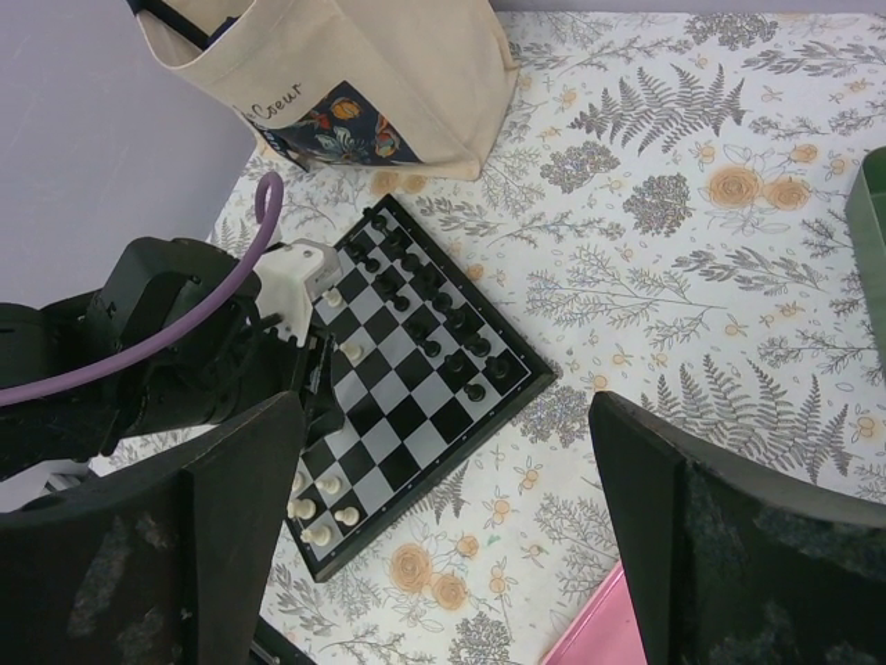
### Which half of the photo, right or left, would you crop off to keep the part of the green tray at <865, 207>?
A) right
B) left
B

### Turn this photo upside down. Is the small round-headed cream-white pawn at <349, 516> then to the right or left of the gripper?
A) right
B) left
A

